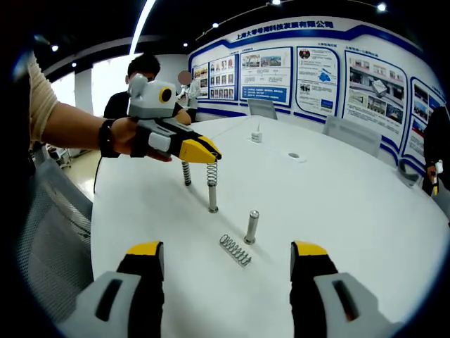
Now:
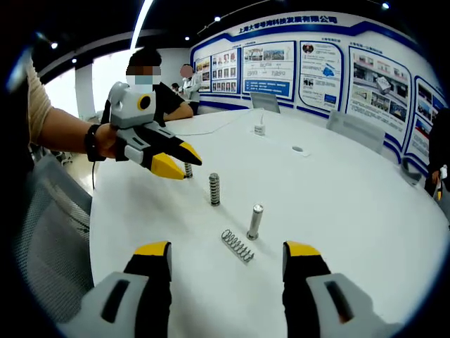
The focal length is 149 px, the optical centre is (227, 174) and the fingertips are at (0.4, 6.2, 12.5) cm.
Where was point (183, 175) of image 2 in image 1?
[183, 182]
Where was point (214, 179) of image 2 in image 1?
[212, 186]
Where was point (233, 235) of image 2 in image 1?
[231, 240]
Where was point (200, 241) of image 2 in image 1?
[199, 245]
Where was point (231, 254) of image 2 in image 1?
[230, 258]
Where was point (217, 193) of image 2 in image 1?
[215, 200]
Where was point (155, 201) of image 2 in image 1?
[155, 206]
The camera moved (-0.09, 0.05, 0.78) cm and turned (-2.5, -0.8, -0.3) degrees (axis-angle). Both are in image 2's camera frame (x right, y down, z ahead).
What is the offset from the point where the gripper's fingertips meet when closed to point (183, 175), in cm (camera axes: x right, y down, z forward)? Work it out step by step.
Same point in image 1: (183, 182)
Lens distortion: small
Corrected for the turn = (183, 182) rotated by (2.5, 0.8, 0.3) degrees = (185, 175)
Parallax in x = 185 - 183 = 2 px, too small to triangulate
Estimated depth ~ 18.2 cm
Right of the camera = (x - centre x) * depth / focal length = (183 - 227) * 18.2 / 149 = -5.4 cm
Down from the camera = (y - centre y) * depth / focal length = (175 - 174) * 18.2 / 149 = 0.1 cm
From the fingertips = (right, down, depth) - fingertips = (-5.4, 0.1, 18.2) - (0.4, 6.2, 12.5) = (-5.8, -6.1, 5.7) cm
Between the fingers? no
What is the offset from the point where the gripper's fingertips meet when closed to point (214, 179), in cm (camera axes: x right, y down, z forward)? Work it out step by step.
Same point in image 1: (212, 186)
Lens distortion: small
Corrected for the turn = (212, 186) rotated by (2.5, 0.8, 0.3) degrees = (214, 179)
Parallax in x = 214 - 214 = 0 px, too small to triangulate
Estimated depth ~ 21.3 cm
Right of the camera = (x - centre x) * depth / focal length = (214 - 227) * 21.3 / 149 = -1.9 cm
Down from the camera = (y - centre y) * depth / focal length = (179 - 174) * 21.3 / 149 = 0.7 cm
From the fingertips = (right, down, depth) - fingertips = (-1.9, 0.7, 21.3) - (0.4, 6.2, 12.5) = (-2.3, -5.5, 8.8) cm
Between the fingers? no
